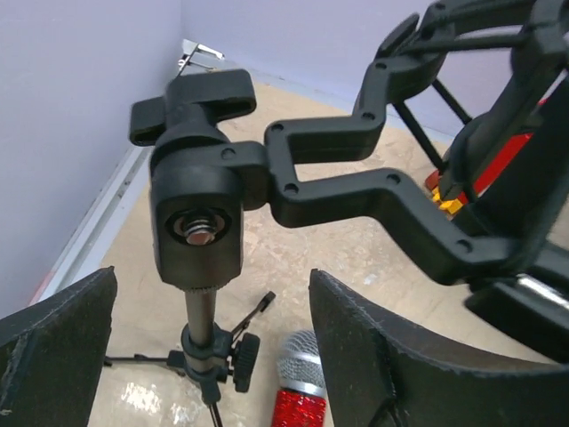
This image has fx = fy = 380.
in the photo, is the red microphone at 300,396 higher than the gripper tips no
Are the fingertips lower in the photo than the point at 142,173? yes
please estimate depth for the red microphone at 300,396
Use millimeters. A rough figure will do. 279 mm
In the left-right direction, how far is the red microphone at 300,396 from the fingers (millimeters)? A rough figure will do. right by 58 mm
